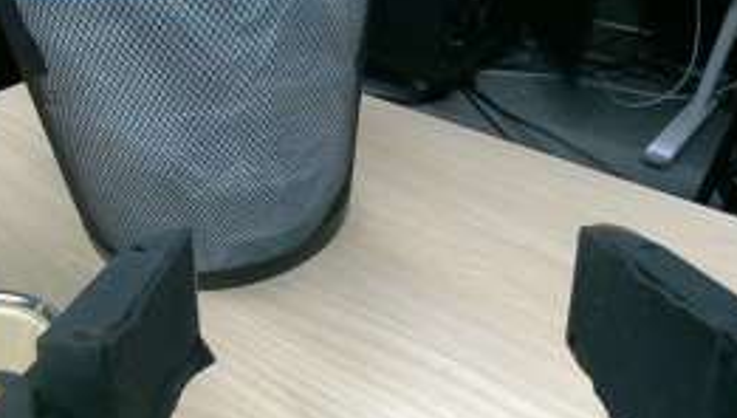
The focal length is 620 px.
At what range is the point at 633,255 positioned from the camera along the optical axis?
89mm

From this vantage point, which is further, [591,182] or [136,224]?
[591,182]

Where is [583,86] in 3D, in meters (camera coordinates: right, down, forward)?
(0.710, -0.407, 2.090)

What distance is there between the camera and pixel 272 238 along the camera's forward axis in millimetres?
369

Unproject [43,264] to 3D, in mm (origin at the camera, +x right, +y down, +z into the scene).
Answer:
(-210, 36, 384)

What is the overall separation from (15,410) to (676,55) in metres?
2.384

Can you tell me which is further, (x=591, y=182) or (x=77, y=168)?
(x=591, y=182)

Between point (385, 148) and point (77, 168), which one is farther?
point (385, 148)

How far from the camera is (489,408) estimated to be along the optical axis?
1.023ft

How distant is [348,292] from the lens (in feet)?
1.229

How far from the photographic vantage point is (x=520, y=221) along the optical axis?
1.437 ft

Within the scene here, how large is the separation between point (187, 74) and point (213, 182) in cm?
6.5

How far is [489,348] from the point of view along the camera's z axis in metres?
0.344

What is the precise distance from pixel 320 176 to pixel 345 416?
0.142m

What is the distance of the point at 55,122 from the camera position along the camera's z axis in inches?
12.84

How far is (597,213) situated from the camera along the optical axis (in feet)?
1.474

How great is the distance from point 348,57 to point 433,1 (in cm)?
152.6

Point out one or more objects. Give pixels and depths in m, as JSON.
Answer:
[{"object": "basket", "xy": [201, 100], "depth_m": 0.297}]
